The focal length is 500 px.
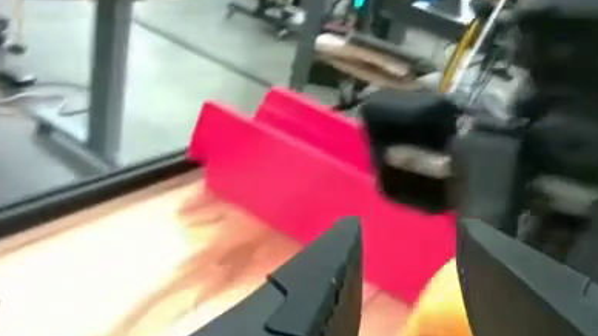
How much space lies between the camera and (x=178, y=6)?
168.59 inches

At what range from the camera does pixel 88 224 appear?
1.490 feet

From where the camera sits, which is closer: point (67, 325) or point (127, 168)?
point (67, 325)

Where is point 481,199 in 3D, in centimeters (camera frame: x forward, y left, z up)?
(17.0, -6.5, -1.1)

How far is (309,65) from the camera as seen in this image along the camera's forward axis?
2.59 metres

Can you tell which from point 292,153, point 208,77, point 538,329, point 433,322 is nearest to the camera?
point 538,329

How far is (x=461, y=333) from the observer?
113mm

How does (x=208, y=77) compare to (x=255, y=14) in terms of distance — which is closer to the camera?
(x=208, y=77)

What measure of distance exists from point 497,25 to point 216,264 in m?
0.59

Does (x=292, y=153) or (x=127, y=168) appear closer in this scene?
(x=292, y=153)

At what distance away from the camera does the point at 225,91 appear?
296.2 centimetres

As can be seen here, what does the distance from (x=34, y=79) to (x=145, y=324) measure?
2.48m

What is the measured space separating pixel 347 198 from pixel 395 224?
0.156 ft

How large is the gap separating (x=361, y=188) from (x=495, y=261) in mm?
342

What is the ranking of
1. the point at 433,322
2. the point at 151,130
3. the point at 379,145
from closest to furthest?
the point at 433,322 < the point at 379,145 < the point at 151,130

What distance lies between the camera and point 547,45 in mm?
156

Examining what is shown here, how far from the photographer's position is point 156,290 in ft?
1.32

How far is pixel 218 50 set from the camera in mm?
3535

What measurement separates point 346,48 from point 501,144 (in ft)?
8.55

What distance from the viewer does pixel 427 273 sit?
0.42 meters

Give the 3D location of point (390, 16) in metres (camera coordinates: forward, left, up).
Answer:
(3.110, -0.587, 0.970)

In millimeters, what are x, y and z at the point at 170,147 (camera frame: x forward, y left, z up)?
(2225, 536, 90)

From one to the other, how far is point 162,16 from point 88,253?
382.4 centimetres
